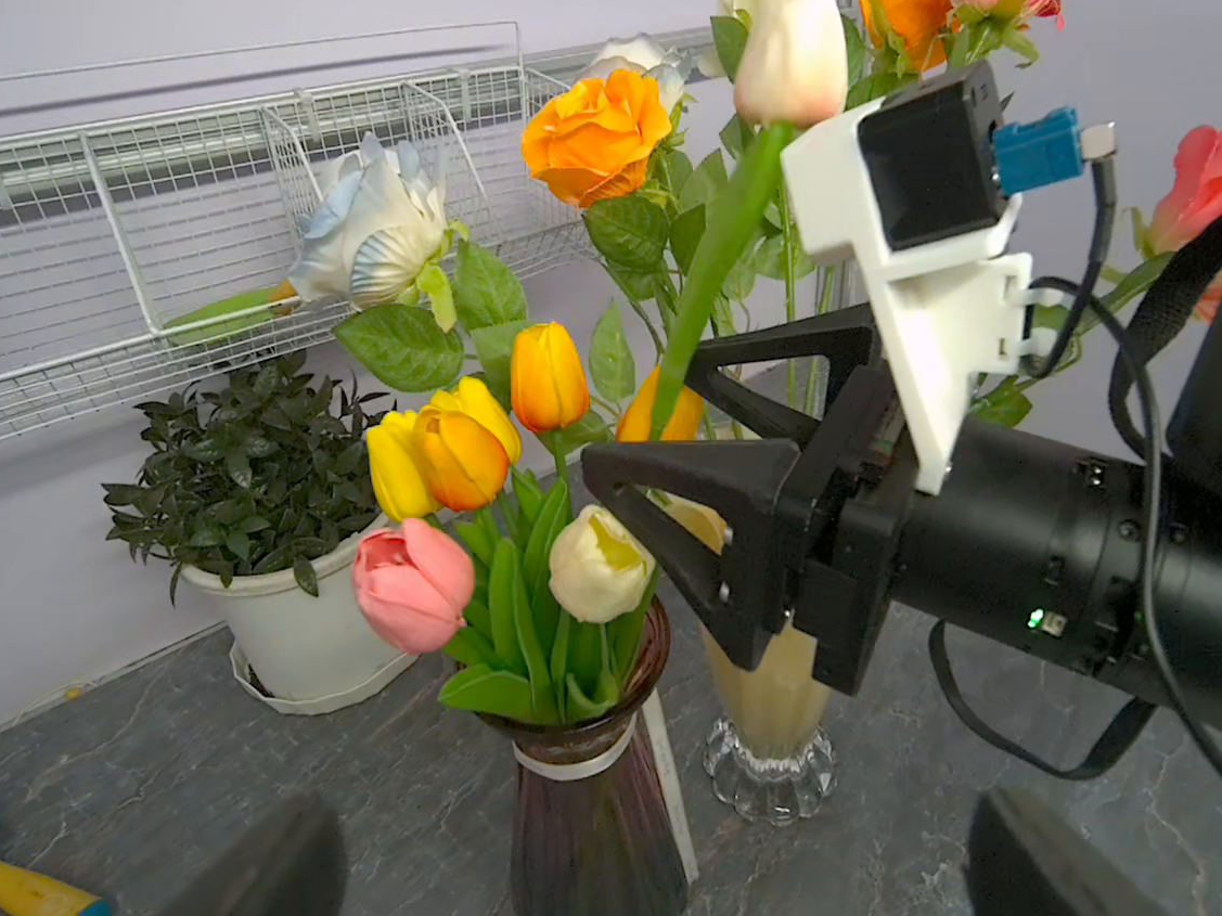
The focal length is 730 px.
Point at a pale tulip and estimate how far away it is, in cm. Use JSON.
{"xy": [600, 565], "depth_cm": 25.7}
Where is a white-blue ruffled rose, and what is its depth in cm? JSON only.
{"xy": [375, 230], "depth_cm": 31.4}
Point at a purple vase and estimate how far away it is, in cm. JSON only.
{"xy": [600, 890], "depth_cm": 36.9}
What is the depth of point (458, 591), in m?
0.245
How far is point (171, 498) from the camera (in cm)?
48.2
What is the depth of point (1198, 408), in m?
0.160
